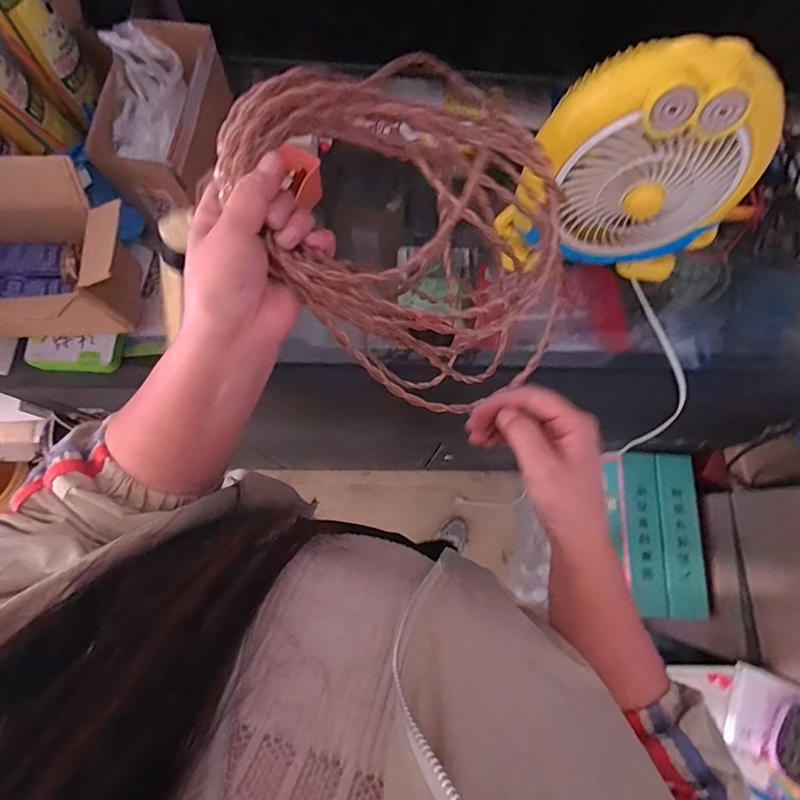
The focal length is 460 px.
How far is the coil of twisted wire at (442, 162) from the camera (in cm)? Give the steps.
Edges: (250, 87), (526, 378)
True size ≈ 31.1 cm
Size in pixels = √((526 − 250)² + (378 − 87)²) = 401 px
Distance = focal length × true size / size in pixels = 460 × 31.1 / 401 = 35.7 cm
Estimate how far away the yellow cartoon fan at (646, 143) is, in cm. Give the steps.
Edges: (536, 135), (782, 135)
True size ≈ 27.1 cm
Size in pixels = 782 − 536 = 246 px
Distance = focal length × true size / size in pixels = 460 × 27.1 / 246 = 50.7 cm
